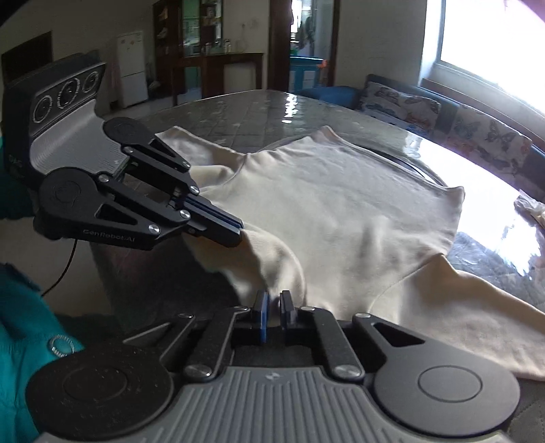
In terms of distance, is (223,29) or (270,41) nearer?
(270,41)

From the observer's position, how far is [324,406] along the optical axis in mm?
46

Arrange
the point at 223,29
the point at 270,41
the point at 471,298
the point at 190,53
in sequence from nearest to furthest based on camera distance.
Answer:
the point at 471,298
the point at 270,41
the point at 223,29
the point at 190,53

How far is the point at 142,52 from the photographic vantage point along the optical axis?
311.2 centimetres

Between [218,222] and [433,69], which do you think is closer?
[218,222]

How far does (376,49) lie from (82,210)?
235.0cm

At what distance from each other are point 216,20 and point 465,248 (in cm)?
398.6

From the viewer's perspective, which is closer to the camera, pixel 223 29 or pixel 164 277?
pixel 164 277

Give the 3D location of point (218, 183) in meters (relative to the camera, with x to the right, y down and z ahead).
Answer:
(-0.068, -0.066, 0.309)

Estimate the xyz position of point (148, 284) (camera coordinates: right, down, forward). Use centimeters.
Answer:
(-11.3, 4.4, 20.8)

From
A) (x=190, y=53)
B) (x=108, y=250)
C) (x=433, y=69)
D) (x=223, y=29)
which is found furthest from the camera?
(x=190, y=53)

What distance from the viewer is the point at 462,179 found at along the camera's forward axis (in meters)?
0.398

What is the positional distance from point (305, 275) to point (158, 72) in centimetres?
547.6

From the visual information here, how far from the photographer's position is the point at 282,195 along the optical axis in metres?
0.304

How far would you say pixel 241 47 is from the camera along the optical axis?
2471mm

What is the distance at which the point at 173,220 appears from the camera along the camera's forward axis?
0.549 feet

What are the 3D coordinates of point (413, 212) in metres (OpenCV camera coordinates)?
(0.187, -0.031, 0.300)

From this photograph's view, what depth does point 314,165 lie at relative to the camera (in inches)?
14.78

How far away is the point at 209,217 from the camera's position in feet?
0.631

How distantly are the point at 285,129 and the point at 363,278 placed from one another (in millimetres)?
396

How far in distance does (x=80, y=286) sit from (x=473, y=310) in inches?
15.75

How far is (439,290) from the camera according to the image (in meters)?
0.195

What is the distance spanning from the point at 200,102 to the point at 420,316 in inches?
31.95
